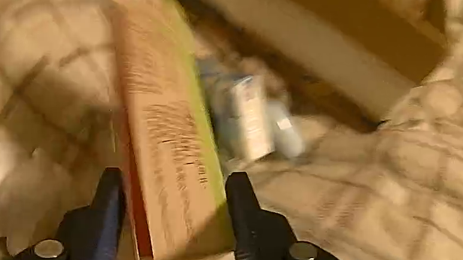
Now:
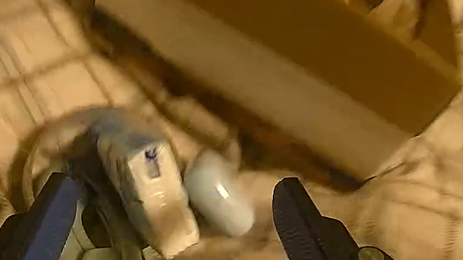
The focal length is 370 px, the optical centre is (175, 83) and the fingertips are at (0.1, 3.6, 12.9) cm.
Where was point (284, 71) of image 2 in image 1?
[327, 37]
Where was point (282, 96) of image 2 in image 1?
[324, 56]
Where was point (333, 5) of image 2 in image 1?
out of view
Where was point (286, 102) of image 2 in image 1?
[326, 61]
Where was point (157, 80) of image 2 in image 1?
[229, 44]
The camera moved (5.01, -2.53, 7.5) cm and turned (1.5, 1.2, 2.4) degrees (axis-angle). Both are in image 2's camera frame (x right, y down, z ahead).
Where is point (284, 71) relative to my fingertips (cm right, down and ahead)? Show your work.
Match in image 1: (327, 37)
Lens distortion: too large to triangulate
Depth by eye: about 18.5 cm
Right of the camera = (x - centre x) * depth / focal length = (284 - 175) * 18.5 / 370 = 5.5 cm
Down from the camera = (y - centre y) * depth / focal length = (71 - 83) * 18.5 / 370 = -0.6 cm
From the fingertips = (right, down, depth) - fingertips = (5.5, -0.6, 18.5) - (0.1, 3.6, 12.9) = (5.4, -4.2, 5.6) cm
Between the fingers? no
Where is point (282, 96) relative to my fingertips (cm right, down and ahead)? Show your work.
Match in image 1: (324, 56)
Lens distortion: too large to triangulate
Depth by eye: about 19.5 cm
Right of the camera: about 5.8 cm
Down from the camera: about 0.7 cm
From the fingertips = (right, down, depth) - fingertips = (5.8, 0.7, 19.5) - (0.1, 3.6, 12.9) = (5.7, -2.9, 6.6) cm
Between the fingers? no
